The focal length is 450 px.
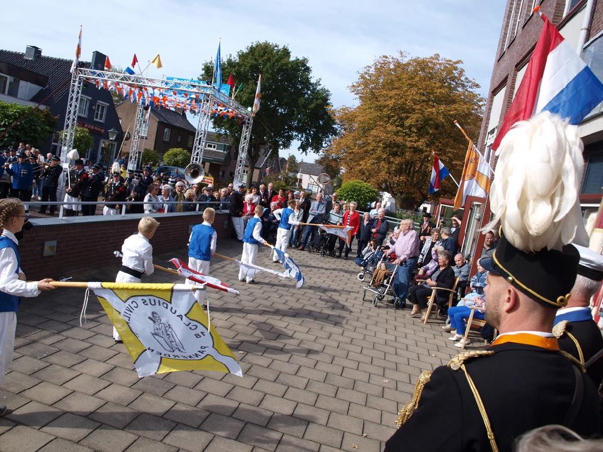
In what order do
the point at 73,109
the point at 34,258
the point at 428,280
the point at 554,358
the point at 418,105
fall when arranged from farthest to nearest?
the point at 418,105 > the point at 73,109 > the point at 428,280 > the point at 34,258 > the point at 554,358

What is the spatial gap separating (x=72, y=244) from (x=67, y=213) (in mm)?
7156

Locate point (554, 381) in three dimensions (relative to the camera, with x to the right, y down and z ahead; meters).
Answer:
(0.86, 0.53, 1.53)

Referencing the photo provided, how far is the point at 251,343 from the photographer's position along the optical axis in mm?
6520

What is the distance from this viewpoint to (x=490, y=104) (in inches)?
688

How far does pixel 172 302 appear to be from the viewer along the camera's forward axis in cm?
404

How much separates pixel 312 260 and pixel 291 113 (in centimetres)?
3410

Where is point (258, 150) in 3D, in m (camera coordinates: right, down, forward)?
(-4.73, -8.24, 49.56)

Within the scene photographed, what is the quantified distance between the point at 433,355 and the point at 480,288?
1933 mm

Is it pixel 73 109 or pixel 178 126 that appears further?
pixel 178 126

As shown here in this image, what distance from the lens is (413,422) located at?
1530 millimetres

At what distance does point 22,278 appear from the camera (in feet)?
13.1

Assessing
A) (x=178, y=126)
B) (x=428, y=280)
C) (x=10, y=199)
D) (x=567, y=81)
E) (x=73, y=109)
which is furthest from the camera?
(x=178, y=126)

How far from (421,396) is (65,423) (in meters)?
3.50

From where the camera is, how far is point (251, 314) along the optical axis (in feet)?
25.8

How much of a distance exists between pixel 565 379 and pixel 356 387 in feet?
14.3

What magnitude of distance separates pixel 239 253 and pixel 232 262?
178cm

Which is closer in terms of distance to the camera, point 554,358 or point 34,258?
point 554,358

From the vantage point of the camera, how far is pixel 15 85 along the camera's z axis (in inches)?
1432

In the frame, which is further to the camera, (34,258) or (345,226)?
(345,226)

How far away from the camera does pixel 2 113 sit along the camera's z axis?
78.7 feet

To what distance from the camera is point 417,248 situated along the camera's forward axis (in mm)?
10680

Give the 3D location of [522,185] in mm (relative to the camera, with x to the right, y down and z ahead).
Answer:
(799, -145, 1631)
